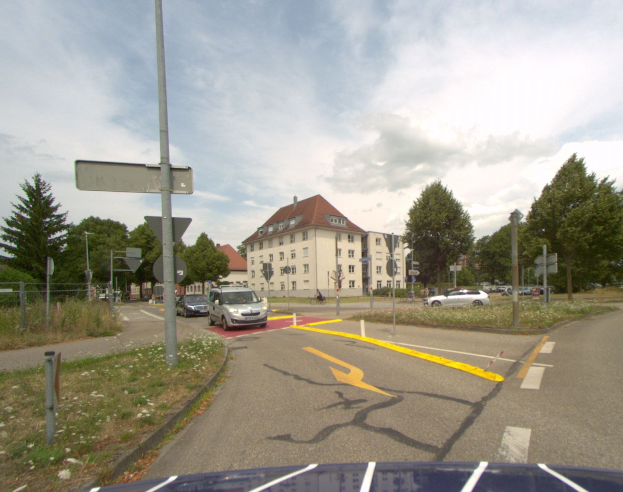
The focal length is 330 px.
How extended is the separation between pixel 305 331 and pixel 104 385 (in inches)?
304

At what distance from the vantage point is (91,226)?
7824 centimetres

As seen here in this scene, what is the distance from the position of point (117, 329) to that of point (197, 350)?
318 inches

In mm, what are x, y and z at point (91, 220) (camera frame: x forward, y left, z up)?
(80474, 44431, 4316)

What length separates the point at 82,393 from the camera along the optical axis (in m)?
5.96

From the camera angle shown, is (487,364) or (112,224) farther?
(112,224)

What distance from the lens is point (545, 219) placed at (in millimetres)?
24824

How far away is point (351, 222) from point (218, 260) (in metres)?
23.2

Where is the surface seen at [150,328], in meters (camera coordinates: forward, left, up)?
(16.86, 7.35, -3.97)

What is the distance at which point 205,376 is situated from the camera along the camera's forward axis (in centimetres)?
639

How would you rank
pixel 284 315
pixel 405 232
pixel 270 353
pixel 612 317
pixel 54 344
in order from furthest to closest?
1. pixel 405 232
2. pixel 284 315
3. pixel 612 317
4. pixel 54 344
5. pixel 270 353

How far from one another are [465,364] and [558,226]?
2394cm

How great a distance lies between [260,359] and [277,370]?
156cm

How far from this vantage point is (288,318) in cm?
1909

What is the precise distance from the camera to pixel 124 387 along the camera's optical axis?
612cm

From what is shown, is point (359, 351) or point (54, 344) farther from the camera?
point (54, 344)

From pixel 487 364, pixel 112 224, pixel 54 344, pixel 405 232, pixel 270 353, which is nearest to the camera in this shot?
pixel 487 364

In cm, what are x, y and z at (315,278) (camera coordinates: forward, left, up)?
(5408, -106, -527)

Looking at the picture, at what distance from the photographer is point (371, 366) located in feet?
23.3

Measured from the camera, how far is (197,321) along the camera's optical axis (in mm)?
21103

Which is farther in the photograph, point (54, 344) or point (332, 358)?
point (54, 344)

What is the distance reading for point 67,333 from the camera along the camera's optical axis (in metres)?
12.8

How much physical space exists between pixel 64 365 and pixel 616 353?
44.8ft
